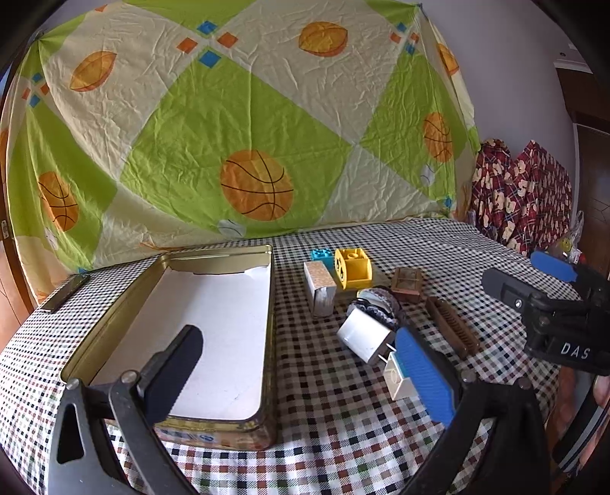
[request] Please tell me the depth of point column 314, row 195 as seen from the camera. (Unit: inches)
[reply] 20.0 inches
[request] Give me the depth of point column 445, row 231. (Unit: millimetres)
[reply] 516 millimetres
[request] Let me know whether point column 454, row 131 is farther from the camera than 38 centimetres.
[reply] yes
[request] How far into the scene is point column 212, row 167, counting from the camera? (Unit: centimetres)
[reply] 42.3 centimetres
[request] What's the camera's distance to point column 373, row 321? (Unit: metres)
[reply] 0.202 metres
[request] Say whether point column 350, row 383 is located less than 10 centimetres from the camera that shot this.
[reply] no
